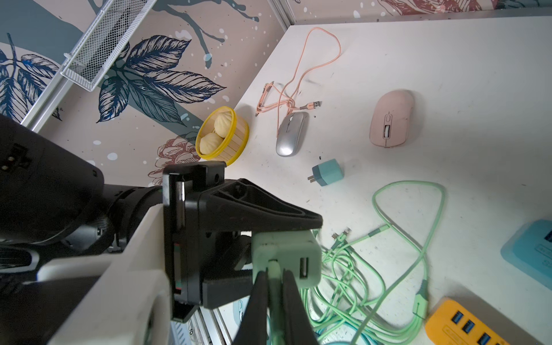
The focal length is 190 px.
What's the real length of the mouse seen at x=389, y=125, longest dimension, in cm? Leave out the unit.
9.9
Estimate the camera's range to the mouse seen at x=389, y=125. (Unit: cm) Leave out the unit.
32.2
